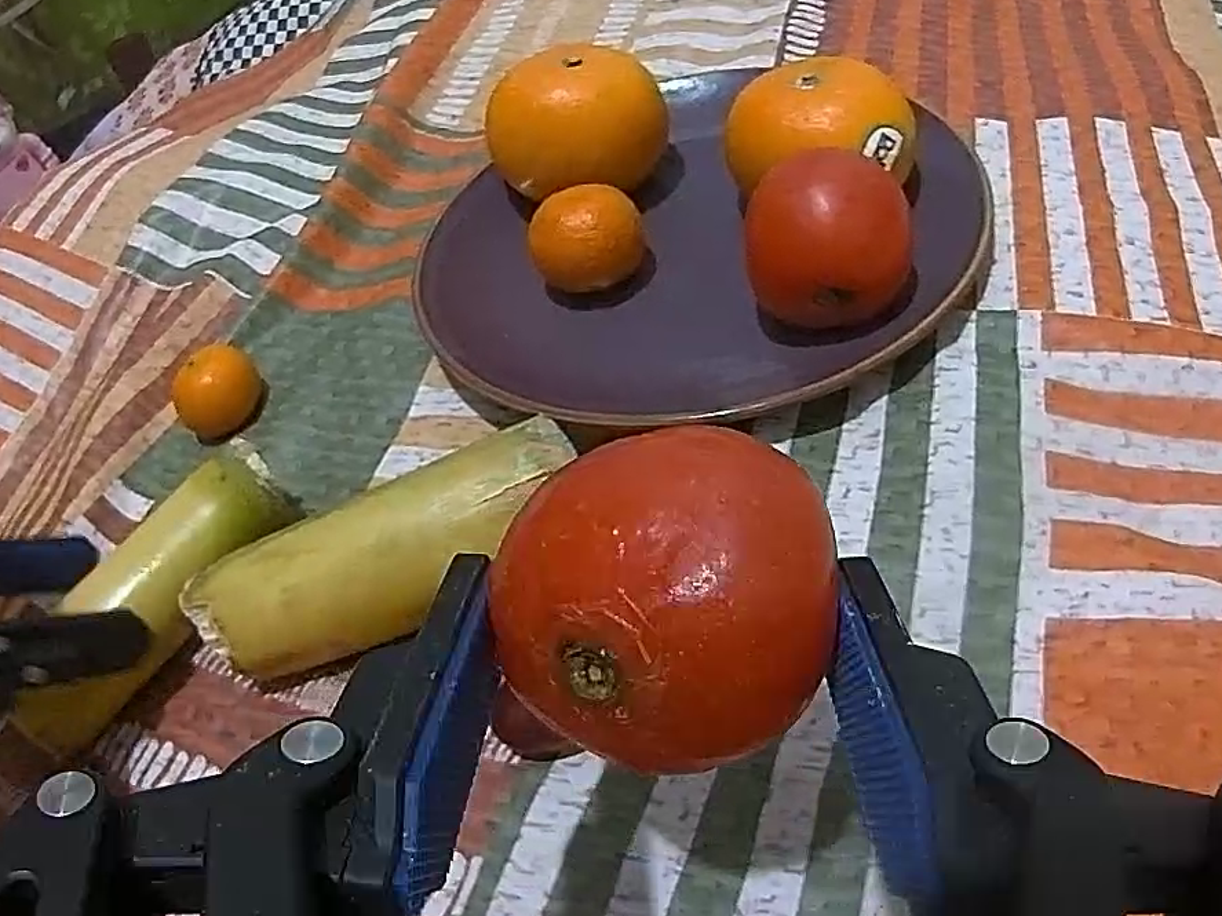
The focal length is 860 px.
Input: With respect to the picture, does the red fruit at (661, 590) head down or up to reach the dark purple plate at (668, 347)?
A: up
B: down
Output: A
Input: Toward the dark purple plate at (668, 347): does the red fruit at (661, 590) go closer to the camera or farther from the camera?
A: farther
B: closer
Output: A
